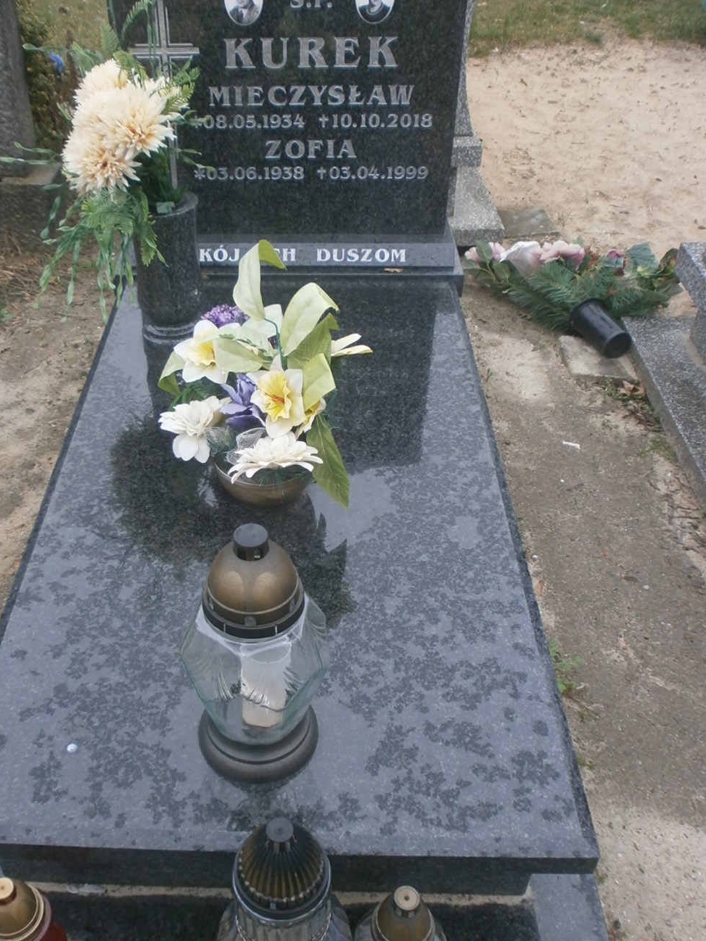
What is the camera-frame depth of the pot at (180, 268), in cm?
198.2
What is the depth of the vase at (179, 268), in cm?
198.2
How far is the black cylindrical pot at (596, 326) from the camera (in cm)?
243.4
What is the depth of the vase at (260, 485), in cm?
158.7
